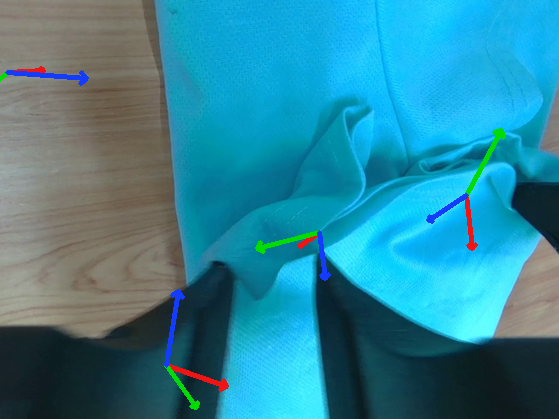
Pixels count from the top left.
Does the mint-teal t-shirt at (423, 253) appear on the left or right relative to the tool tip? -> Right
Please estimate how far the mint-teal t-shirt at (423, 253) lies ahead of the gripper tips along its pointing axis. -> 23 millimetres
